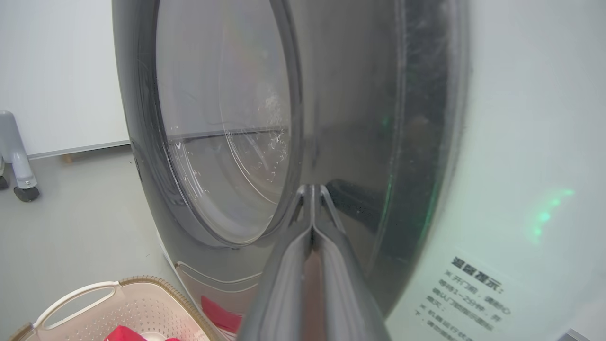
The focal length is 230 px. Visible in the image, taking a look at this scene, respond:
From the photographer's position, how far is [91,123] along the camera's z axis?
2.651 feet

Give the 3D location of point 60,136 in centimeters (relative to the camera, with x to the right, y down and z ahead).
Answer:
(-81.8, -18.1, 75.7)

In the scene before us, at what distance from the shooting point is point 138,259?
1.922 ft

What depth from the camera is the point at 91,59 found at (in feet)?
2.464

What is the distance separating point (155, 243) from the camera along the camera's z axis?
0.637 metres

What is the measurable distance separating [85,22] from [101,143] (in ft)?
1.299

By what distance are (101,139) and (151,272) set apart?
61.5 centimetres

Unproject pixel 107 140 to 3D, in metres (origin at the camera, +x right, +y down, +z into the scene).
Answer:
(-0.733, -0.186, 0.862)

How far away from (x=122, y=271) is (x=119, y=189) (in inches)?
18.51

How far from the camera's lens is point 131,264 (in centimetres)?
56.9

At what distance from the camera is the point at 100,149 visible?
885mm

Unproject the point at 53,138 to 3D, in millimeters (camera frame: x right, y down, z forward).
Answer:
(-831, -175, 746)

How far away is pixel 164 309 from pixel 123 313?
2.26 inches

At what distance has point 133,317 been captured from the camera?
0.342m

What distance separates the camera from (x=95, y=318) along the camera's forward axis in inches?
12.22

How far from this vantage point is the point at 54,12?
2.126ft
